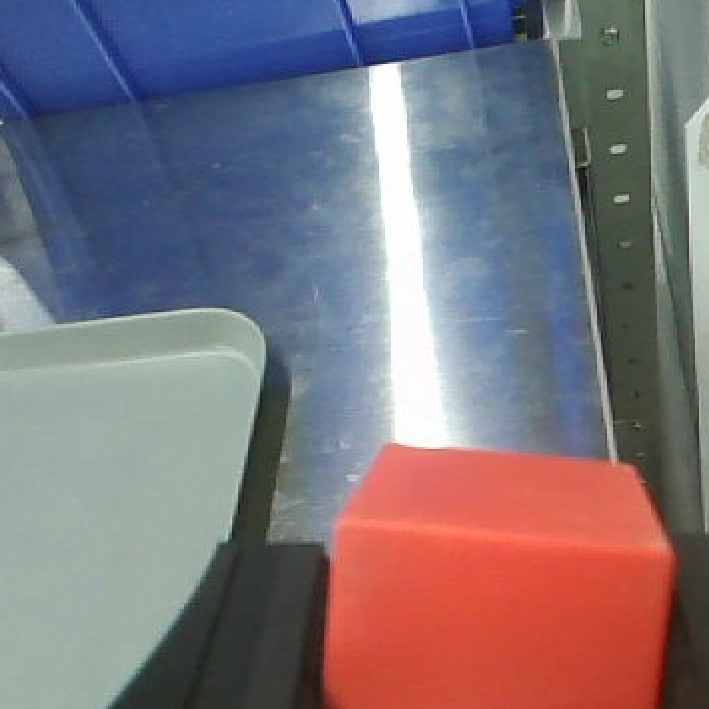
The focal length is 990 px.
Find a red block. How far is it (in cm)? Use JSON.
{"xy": [499, 585], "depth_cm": 9.6}
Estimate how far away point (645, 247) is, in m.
0.86
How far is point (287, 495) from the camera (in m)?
0.35
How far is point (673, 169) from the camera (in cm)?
89.3
